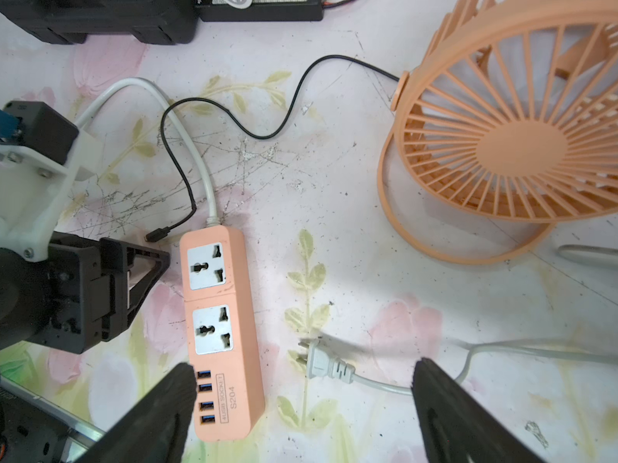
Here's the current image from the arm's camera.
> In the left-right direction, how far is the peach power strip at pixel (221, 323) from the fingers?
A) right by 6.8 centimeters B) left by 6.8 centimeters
B
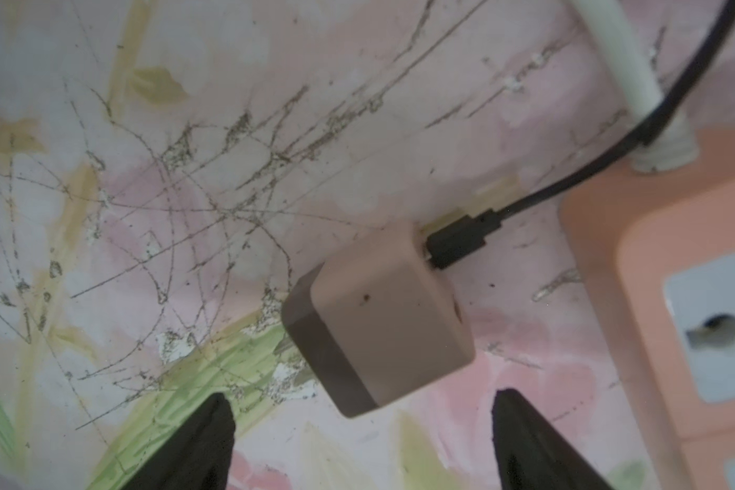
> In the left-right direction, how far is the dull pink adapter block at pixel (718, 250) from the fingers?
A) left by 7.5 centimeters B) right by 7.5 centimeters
B
